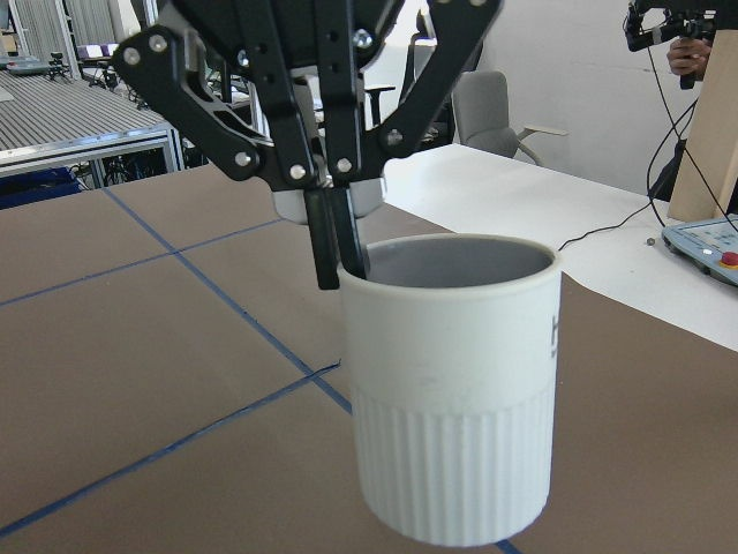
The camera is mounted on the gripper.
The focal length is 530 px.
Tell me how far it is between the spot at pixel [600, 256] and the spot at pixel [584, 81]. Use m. 1.801
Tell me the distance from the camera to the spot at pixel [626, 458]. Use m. 0.487
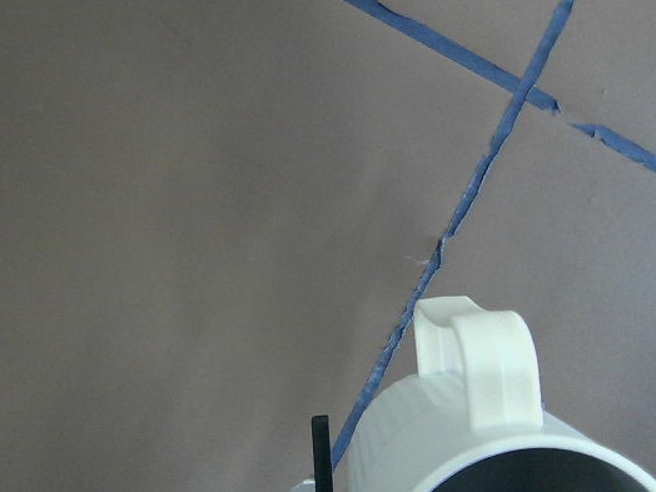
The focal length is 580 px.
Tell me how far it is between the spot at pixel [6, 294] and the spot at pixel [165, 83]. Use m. 0.162
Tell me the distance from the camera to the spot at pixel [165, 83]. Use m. 0.345
